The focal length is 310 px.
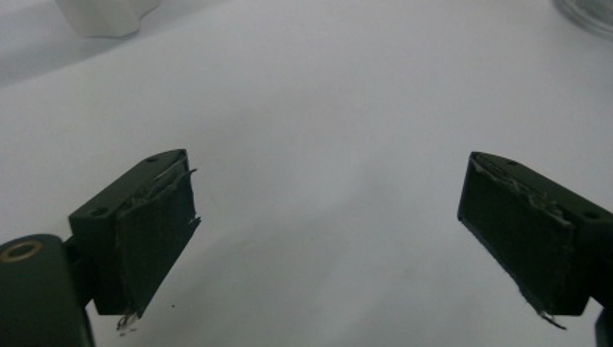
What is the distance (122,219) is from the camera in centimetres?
6.3

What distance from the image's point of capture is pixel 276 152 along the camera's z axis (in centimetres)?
15.2

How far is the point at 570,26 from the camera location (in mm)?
238

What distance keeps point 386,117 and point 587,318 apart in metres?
0.123

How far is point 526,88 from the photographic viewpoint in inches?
7.77

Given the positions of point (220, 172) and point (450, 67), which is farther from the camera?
point (450, 67)

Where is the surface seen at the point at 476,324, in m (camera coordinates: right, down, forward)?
(0.067, 0.060, 0.123)

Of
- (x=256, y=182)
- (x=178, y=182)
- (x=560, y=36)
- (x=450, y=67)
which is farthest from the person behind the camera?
(x=560, y=36)

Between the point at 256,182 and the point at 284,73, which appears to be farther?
the point at 284,73

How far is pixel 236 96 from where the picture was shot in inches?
6.58

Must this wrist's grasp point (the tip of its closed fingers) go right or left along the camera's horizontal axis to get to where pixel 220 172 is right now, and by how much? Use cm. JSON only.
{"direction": "left", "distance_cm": 4.4}

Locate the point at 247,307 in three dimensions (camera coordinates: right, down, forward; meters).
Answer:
(-0.022, 0.050, 0.117)

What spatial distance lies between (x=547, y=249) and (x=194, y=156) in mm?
133

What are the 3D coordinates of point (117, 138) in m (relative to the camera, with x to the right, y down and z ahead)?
(-0.089, -0.017, 0.146)

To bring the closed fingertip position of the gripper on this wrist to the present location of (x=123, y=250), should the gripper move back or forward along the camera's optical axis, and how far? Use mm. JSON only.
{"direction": "back", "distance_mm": 43}

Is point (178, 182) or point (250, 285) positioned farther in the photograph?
point (250, 285)

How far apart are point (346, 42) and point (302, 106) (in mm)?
63

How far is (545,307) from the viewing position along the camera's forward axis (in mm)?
65

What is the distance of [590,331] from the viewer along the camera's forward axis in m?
0.127

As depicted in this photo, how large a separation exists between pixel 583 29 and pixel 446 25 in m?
0.113

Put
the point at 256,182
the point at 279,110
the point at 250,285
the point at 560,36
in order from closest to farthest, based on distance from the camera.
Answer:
the point at 250,285
the point at 256,182
the point at 279,110
the point at 560,36

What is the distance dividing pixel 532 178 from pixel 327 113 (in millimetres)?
108

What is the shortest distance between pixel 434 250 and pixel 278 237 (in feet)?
0.223

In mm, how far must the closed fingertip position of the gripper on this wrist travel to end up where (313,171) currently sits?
42

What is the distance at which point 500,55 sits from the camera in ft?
0.695

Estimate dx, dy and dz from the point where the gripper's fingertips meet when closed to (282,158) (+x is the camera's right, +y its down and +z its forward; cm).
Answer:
(-1.6, -0.3, 4.3)

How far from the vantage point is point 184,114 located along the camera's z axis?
0.157 meters
